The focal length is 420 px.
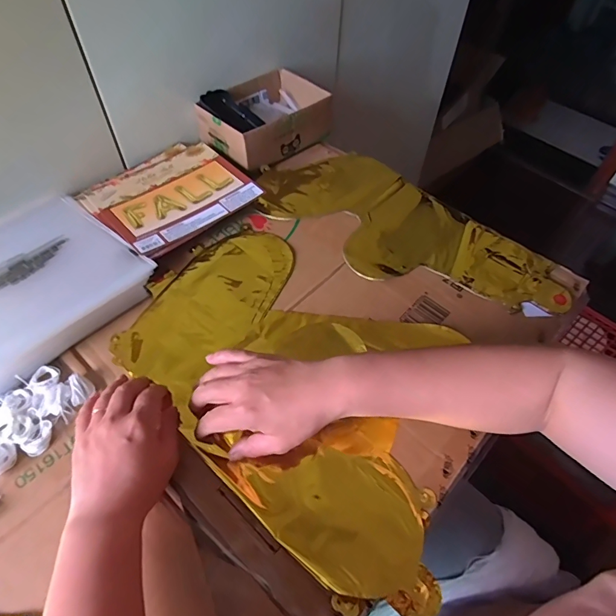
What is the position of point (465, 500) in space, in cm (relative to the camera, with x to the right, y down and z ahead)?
(19.1, 23.3, 50.8)

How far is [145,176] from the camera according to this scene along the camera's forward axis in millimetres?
613

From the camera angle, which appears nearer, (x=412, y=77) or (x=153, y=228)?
(x=153, y=228)

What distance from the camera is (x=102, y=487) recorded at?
0.320 meters

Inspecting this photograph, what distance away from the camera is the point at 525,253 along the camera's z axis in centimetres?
57.4

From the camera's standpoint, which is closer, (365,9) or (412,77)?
(365,9)

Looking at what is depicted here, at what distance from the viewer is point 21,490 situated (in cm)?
37.7

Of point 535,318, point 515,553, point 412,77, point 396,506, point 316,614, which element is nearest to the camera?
point 316,614

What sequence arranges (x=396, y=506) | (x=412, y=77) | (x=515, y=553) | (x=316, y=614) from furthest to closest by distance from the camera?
(x=412, y=77) → (x=515, y=553) → (x=396, y=506) → (x=316, y=614)

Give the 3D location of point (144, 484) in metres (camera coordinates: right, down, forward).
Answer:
(-0.128, 0.139, 0.330)

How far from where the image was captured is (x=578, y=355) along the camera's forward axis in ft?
1.130

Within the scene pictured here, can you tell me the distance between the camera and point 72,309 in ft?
1.525

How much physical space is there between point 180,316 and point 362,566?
314 mm

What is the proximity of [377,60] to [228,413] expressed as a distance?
43.80 inches

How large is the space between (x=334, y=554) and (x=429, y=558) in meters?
0.168

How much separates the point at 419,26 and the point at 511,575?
1.271 m

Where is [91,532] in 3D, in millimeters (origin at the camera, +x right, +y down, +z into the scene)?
(-152, 158, 294)

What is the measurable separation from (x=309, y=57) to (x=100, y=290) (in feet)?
2.019

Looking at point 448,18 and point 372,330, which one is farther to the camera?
point 448,18

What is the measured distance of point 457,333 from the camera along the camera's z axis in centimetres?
49.1

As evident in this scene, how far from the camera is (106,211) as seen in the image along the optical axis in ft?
1.834

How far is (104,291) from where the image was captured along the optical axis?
0.482m

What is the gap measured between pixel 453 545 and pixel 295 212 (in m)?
0.465
